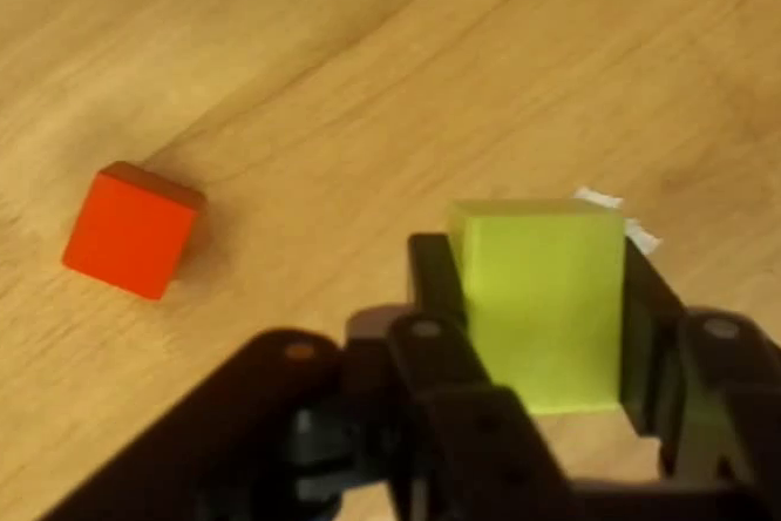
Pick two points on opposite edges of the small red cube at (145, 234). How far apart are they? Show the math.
Actual span ~ 3.3 cm
Endpoints: (83, 207), (183, 250)
Apparent span = sqrt((183 - 83)**2 + (250 - 207)**2) = 109 px
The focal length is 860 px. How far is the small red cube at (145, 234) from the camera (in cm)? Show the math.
Depth = focal length * actual span / apparent span = 860 * 3.3 / 109 = 26.0 cm
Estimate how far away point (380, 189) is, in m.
0.297
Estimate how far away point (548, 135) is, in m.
0.298
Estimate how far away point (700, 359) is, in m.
0.119
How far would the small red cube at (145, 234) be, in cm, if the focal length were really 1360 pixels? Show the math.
Depth = focal length * actual span / apparent span = 1360 * 3.3 / 109 = 41.2 cm
